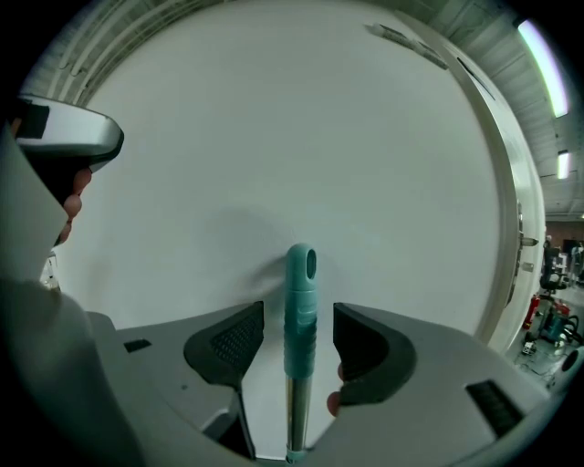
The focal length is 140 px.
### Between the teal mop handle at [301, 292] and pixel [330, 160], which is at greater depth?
pixel [330, 160]

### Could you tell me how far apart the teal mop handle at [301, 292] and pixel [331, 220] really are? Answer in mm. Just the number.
61

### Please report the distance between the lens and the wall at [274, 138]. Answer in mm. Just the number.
112

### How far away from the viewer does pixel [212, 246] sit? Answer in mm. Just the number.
108

